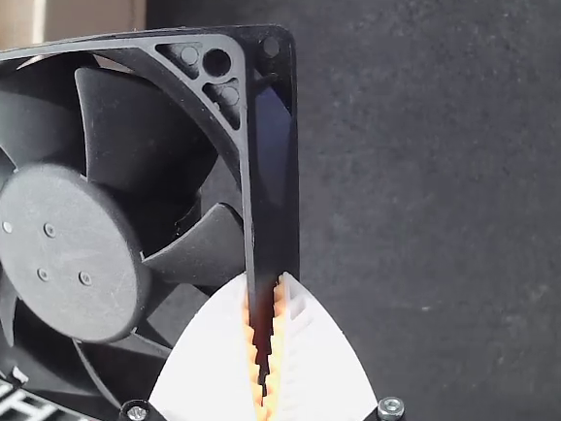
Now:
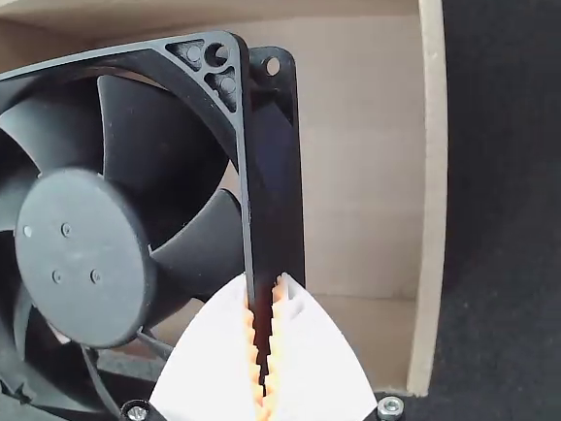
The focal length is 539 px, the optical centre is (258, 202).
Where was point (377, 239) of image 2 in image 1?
[109, 25]
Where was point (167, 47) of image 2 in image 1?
moved
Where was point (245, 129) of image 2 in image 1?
moved
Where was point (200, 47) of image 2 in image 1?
moved
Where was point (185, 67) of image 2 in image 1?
moved
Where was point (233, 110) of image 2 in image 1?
moved
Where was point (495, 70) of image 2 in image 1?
out of view
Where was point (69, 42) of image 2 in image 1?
out of view
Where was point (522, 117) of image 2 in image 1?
out of view
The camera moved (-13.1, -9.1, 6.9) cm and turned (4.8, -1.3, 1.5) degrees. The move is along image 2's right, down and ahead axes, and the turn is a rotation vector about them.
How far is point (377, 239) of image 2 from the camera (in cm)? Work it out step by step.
Match in image 1: (109, 25)
Lens distortion: too large to triangulate
Depth by eye ~ 22.2 cm
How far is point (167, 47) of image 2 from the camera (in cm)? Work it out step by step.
Match in image 1: it moved, so can't triangulate
Depth by eye ~ 12.7 cm
